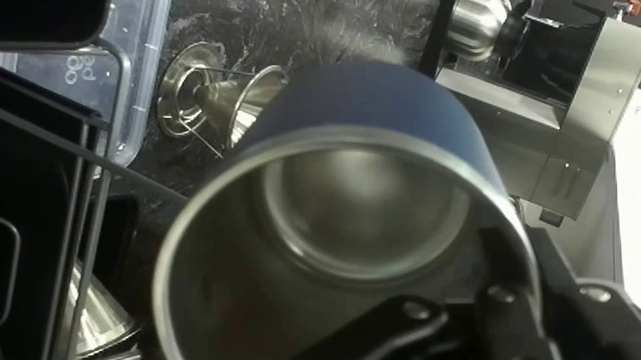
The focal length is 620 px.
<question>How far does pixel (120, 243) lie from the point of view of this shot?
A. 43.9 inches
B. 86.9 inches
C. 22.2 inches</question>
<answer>C.</answer>
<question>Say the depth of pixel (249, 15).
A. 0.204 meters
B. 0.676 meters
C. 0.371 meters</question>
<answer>B.</answer>
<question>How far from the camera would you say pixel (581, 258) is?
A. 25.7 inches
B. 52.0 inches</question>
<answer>B.</answer>
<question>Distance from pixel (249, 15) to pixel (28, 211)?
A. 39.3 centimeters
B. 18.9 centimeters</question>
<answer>A.</answer>
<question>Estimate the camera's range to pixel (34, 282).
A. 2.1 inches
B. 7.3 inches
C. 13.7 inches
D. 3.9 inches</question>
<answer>C.</answer>
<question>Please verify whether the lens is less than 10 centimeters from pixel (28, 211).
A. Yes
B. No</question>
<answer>B.</answer>
